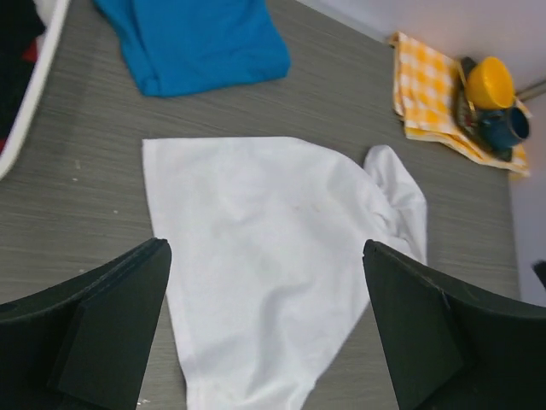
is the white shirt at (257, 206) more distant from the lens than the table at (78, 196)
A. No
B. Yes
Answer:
B
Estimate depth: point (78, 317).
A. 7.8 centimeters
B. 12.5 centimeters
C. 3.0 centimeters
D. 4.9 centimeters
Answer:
A
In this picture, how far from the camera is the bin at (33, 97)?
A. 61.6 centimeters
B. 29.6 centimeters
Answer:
B
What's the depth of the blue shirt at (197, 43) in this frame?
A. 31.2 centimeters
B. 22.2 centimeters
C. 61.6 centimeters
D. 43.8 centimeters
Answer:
D
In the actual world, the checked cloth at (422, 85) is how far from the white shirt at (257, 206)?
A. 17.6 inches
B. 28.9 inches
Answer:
A
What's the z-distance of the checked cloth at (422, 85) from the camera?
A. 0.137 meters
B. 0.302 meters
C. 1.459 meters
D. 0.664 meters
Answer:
D
